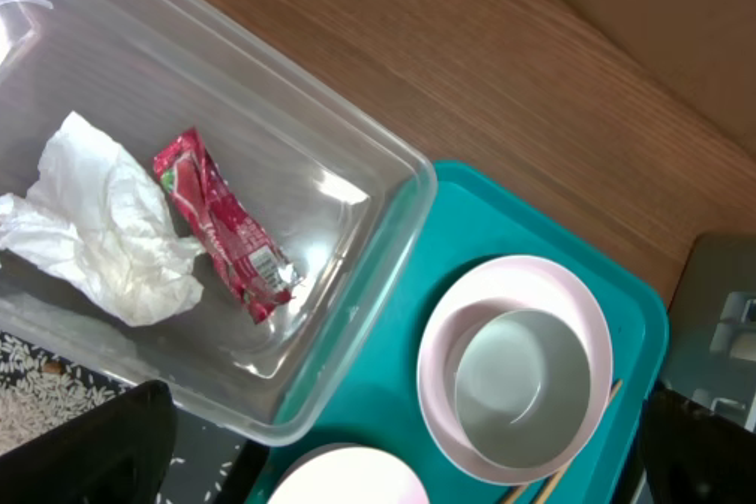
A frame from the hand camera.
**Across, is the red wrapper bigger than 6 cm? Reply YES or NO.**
NO

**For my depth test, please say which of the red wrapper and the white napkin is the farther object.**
the red wrapper

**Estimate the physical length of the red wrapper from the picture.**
12.8 cm

